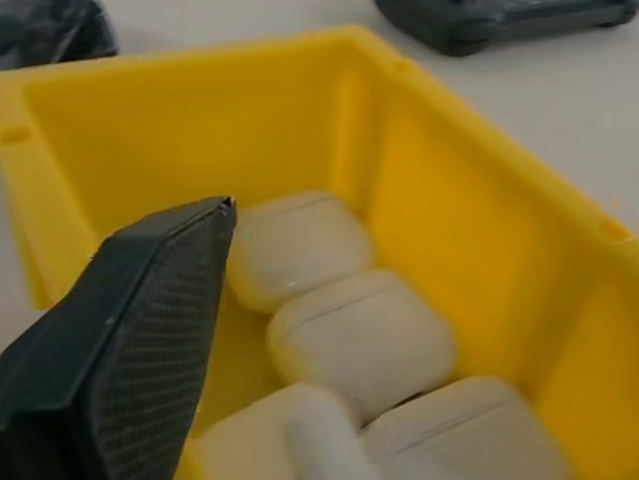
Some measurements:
grip width for the white case seen at <362, 337> ... 55 millimeters
the white case seen at <362, 337> distance to camera ... 209 millimeters
